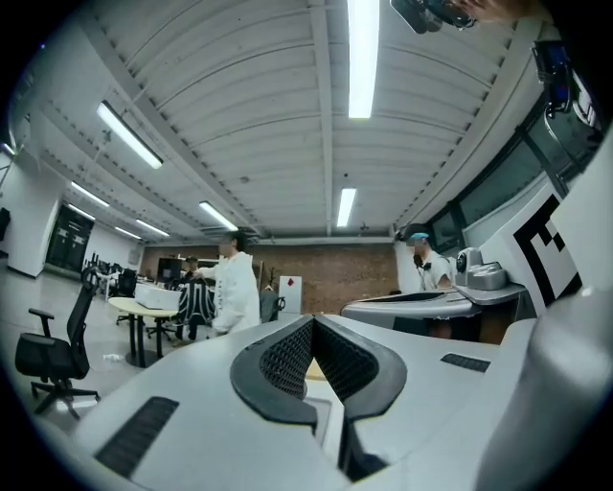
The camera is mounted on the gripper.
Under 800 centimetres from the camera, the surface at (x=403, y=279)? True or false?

true

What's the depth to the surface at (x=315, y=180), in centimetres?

~224.9 centimetres

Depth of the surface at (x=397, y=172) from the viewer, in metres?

~1.912 metres

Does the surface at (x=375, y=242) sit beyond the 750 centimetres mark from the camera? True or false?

false

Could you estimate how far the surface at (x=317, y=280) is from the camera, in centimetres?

~379.8 centimetres

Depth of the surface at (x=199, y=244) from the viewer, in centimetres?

~452.3 centimetres

